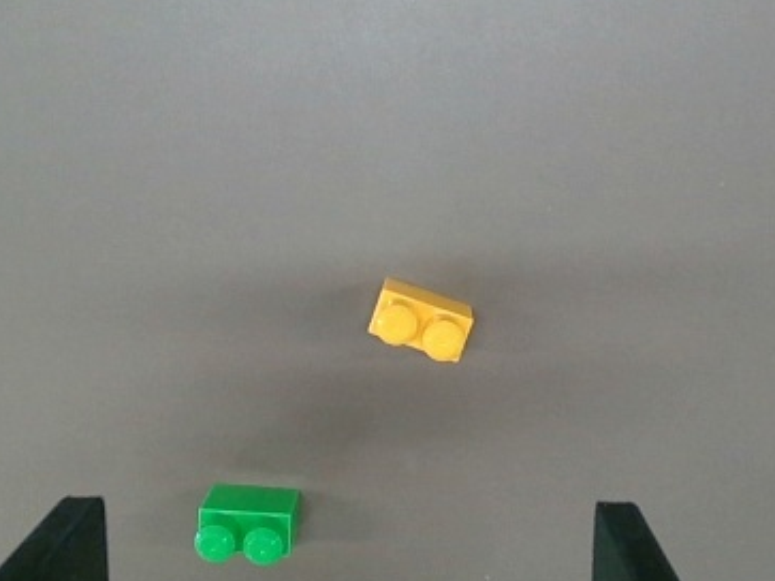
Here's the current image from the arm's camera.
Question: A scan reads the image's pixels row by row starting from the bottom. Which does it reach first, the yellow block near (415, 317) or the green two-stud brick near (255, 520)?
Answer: the green two-stud brick

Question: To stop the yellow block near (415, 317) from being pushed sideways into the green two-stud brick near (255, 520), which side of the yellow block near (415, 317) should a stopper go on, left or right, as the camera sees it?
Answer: left

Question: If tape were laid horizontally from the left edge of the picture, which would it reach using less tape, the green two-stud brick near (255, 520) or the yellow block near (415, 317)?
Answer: the green two-stud brick

